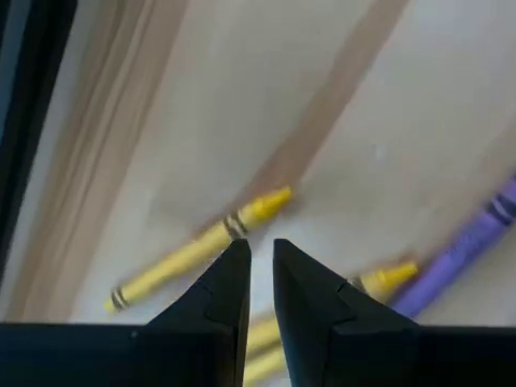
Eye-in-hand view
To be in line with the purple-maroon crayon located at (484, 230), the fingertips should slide 2.6 inches to the right.
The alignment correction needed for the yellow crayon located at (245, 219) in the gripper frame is 0.2 inches to the left and 0.2 inches up.
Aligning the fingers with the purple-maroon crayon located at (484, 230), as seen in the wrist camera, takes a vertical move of 0.4 inches up.
